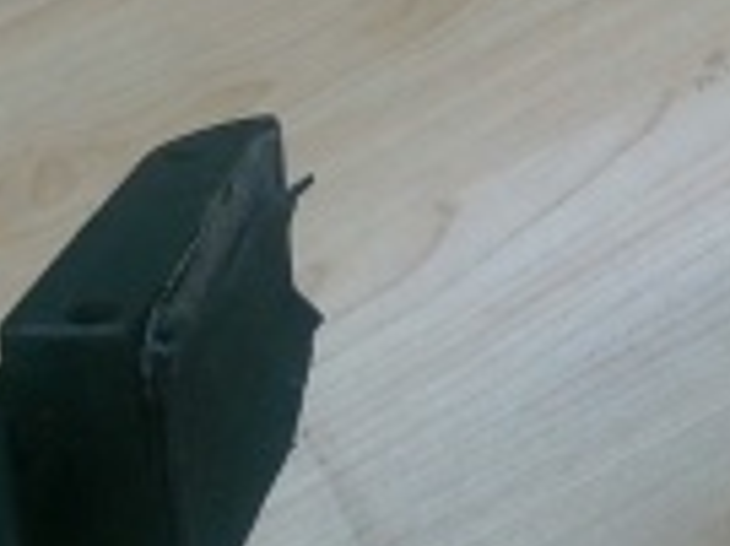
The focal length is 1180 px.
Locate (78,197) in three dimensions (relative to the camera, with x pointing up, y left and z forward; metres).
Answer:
(0.019, 0.068, 0.296)

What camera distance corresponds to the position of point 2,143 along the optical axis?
30.8 centimetres

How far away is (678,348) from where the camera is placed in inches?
9.92

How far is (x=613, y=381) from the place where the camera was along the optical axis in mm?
250

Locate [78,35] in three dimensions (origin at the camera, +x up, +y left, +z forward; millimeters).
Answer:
(64, 75, 324)

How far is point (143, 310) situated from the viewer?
80 mm

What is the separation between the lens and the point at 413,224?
278mm

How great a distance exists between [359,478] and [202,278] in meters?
0.168

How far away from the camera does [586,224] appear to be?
271mm

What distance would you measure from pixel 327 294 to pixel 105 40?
0.335 feet

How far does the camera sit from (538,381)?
0.831 feet

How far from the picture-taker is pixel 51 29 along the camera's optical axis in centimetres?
32.6

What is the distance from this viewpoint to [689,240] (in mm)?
265

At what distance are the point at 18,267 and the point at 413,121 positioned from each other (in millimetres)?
99

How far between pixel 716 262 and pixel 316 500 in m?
0.103

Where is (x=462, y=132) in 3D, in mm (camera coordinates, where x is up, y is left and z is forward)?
(35, -25, 290)
